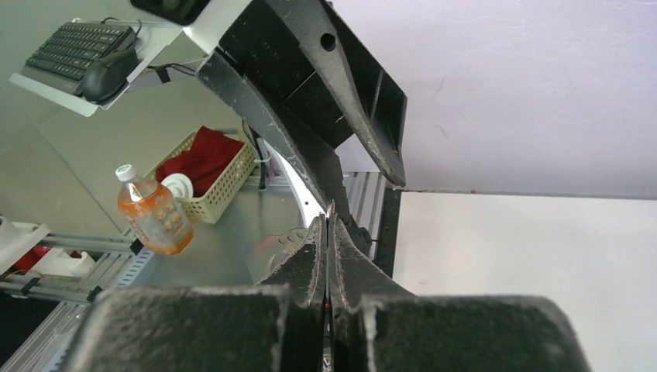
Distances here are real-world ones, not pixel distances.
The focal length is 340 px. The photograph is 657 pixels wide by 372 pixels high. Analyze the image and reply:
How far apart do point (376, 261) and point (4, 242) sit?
0.800 metres

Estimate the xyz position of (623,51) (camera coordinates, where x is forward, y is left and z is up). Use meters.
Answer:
(0.536, -0.473, 0.218)

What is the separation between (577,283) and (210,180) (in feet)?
2.488

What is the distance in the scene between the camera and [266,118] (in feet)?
0.595

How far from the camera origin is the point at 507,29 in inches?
21.74

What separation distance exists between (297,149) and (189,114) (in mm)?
941

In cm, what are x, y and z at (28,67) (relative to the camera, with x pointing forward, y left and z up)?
(66.9, 61.2, 24.0)

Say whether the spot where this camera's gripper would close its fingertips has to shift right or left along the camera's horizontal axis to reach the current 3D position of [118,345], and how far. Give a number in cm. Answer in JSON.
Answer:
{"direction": "left", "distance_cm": 1.8}

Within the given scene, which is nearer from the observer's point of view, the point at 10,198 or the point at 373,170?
the point at 373,170

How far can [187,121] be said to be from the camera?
1.012 metres

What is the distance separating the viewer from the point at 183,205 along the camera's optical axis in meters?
0.716

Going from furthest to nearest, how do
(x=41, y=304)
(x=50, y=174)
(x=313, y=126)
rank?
1. (x=50, y=174)
2. (x=41, y=304)
3. (x=313, y=126)

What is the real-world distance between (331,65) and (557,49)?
568 millimetres

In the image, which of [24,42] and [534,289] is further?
[24,42]

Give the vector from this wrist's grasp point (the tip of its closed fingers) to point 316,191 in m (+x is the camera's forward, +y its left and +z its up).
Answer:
(0.020, 0.006, 0.014)

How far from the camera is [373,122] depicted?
171mm

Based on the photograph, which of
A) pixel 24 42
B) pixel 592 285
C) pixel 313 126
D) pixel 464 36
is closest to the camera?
pixel 313 126

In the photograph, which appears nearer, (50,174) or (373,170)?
(373,170)

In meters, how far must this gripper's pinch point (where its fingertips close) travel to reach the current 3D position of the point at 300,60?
0.100

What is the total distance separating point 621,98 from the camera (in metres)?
0.579

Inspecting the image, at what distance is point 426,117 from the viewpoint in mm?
684

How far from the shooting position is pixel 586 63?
0.557 m

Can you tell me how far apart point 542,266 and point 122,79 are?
712 millimetres

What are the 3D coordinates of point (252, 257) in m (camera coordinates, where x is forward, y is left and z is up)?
(0.656, 0.154, -0.140)

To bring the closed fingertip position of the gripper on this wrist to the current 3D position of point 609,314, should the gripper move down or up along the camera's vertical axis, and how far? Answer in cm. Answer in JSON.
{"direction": "down", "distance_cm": 16.7}

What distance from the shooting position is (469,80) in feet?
2.030

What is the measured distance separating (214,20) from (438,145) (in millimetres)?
608
